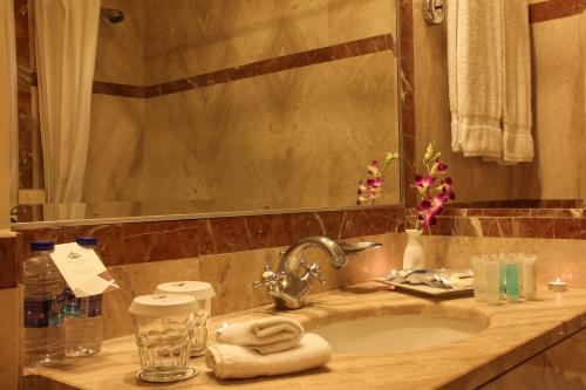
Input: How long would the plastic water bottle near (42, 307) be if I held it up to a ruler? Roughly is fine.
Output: Roughly 0.2 m.
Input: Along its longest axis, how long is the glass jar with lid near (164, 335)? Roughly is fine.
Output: Roughly 0.1 m.
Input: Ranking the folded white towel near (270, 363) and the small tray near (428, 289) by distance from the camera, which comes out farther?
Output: The small tray.
